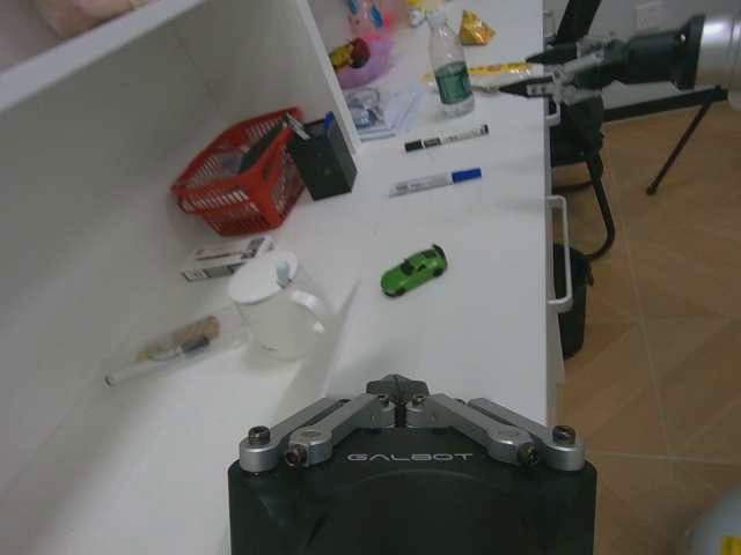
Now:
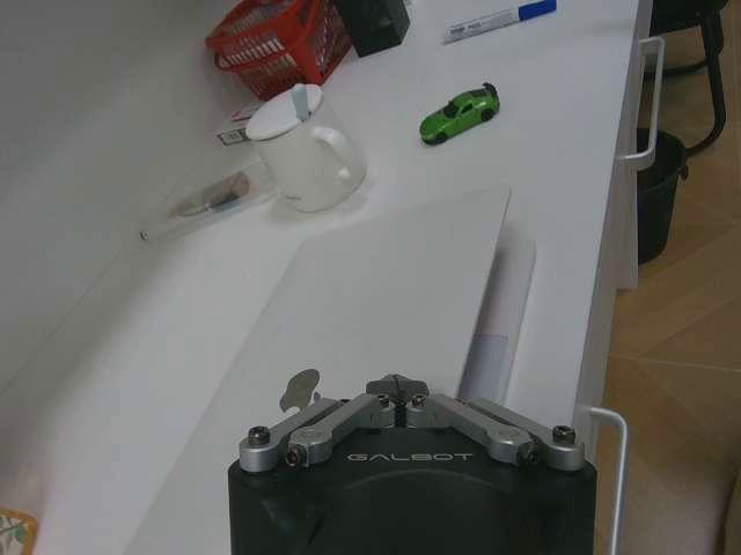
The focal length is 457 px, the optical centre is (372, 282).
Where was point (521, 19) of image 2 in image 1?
[454, 181]
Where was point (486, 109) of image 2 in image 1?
[438, 268]
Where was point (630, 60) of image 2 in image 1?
[545, 230]
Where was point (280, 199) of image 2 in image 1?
[254, 346]
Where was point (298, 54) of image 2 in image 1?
[261, 203]
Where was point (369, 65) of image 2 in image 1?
[323, 210]
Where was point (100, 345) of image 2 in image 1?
[66, 508]
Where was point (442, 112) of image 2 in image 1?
[400, 269]
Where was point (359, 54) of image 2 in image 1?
[313, 197]
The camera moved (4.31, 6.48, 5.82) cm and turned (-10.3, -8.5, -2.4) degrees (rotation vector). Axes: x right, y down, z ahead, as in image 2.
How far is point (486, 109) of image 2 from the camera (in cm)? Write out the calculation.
Same point in image 1: (438, 268)
Lens distortion: small
With the camera's turn undone = (438, 268) rotated by (10.3, 8.5, 2.4) degrees = (514, 187)
Disparity in y = 187 − 109 = 78 px
Pixels from centre = 187 − 282 = -95 px
Depth = (focal length × move down − pixels from centre × move ahead) / disparity = (457 × 6.48 − (-95) × 5.82) / 78 = (2961.36 − (-552.9)) / 78 = 3514.26 / 78 = 45.1 cm
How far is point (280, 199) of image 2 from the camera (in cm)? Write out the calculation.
Same point in image 1: (254, 346)
Lens distortion: small
With the camera's turn undone = (254, 346) rotated by (10.3, 8.5, 2.4) degrees = (324, 259)
Disparity in y = 259 − 199 = 60 px
Pixels from centre = 259 − 282 = -23 px
Depth = (focal length × move down − pixels from centre × move ahead) / disparity = (457 × 6.48 − (-23) × 5.82) / 60 = (2961.36 − (-133.86)) / 60 = 3095.22 / 60 = 51.6 cm
